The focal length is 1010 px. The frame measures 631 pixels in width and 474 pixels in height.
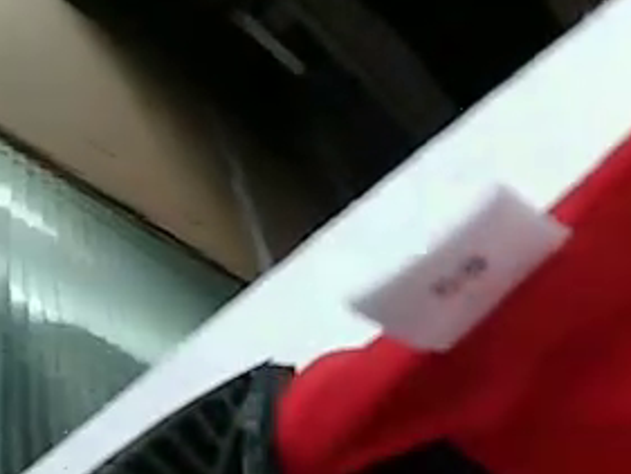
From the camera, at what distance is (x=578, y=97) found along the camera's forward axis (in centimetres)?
57.4

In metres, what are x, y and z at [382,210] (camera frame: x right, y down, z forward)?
(0.042, -0.017, 0.633)

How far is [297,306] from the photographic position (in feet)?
2.084

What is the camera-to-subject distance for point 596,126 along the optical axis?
1.810 ft

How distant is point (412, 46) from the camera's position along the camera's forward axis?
1361 millimetres

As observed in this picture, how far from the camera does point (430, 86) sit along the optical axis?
142.2 cm

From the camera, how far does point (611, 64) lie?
57.2cm

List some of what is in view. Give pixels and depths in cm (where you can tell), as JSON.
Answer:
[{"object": "small white label", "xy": [456, 270]}, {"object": "white table", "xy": [625, 52], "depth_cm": 57.1}]

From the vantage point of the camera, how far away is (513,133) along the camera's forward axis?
593 millimetres

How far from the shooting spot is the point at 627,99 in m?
0.547
